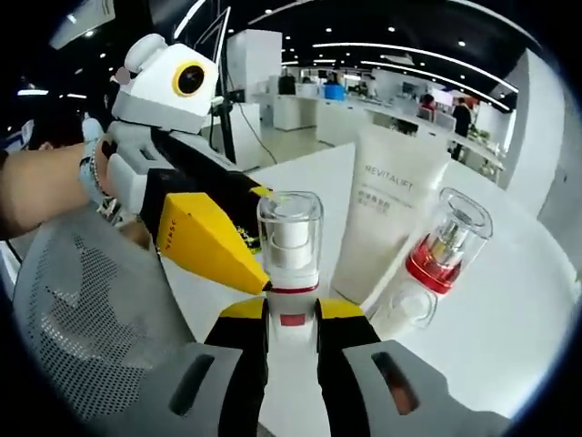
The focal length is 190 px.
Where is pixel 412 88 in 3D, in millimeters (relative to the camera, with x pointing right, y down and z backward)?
(3025, -3209, -3377)

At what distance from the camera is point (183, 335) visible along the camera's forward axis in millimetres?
161

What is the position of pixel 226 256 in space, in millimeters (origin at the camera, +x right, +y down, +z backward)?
(-22, 14, -60)

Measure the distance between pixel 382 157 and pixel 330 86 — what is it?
3010 millimetres

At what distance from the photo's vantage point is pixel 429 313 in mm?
72

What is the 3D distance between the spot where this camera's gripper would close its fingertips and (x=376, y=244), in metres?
0.058

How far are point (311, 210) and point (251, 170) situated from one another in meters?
2.120

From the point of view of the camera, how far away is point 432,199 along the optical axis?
8.8 centimetres

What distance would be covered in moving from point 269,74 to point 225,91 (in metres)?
3.819

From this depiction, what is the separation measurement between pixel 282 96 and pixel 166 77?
3555mm

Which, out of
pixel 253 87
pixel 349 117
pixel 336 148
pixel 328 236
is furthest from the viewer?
pixel 253 87

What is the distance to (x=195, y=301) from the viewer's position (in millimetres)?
197

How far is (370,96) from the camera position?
14.105ft

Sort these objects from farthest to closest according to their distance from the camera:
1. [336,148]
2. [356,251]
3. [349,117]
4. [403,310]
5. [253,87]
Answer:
[253,87], [349,117], [336,148], [356,251], [403,310]

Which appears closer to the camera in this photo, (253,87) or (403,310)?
(403,310)

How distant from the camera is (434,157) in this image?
79 millimetres

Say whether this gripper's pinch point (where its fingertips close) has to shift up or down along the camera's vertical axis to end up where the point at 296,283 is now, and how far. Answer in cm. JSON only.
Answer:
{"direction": "up", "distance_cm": 2.1}

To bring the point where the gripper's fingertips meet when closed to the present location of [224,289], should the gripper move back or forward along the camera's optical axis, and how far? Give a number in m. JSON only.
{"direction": "forward", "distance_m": 0.087}

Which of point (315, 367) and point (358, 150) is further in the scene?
point (315, 367)

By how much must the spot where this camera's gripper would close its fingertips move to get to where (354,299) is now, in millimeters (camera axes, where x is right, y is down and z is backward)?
(48, 27, -39)

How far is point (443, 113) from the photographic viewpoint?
2.046 m

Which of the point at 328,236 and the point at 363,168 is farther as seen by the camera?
the point at 328,236

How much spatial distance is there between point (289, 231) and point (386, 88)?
5.748 meters

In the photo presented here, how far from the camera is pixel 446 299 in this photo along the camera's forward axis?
7.39 inches

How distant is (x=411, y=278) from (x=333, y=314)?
0.053 meters

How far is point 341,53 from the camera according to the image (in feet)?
13.052

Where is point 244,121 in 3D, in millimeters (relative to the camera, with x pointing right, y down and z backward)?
(-487, -935, -1713)
